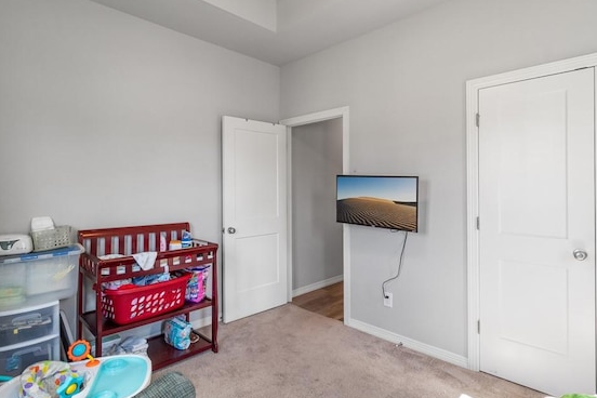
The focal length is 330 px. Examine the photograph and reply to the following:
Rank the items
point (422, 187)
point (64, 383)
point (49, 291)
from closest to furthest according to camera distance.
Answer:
1. point (64, 383)
2. point (49, 291)
3. point (422, 187)

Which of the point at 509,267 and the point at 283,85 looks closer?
the point at 509,267

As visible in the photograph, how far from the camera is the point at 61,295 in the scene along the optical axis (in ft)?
6.52

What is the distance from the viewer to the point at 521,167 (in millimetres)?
2188

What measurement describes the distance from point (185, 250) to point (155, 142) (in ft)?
3.31

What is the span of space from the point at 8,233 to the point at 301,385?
216 cm

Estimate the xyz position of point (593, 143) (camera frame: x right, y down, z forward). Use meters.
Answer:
(1.69, -0.32, 1.94)

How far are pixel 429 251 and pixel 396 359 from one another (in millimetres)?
866

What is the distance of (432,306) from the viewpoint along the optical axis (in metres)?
2.61

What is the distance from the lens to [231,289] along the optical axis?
3218mm

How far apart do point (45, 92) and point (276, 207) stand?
7.23ft

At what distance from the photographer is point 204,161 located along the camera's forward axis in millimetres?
3128

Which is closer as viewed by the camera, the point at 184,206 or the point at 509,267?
the point at 509,267

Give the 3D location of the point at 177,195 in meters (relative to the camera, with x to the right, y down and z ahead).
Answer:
(-1.09, -0.03, 2.94)

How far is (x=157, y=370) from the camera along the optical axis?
2313 millimetres

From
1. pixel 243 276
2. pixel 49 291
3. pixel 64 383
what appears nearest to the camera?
pixel 64 383

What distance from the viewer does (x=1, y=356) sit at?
1.84 metres

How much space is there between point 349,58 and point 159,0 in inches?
65.6

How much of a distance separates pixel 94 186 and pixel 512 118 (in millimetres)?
3003

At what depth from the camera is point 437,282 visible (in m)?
2.58

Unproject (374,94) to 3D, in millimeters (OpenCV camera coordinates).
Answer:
(670, -919, 2926)

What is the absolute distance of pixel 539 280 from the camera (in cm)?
214
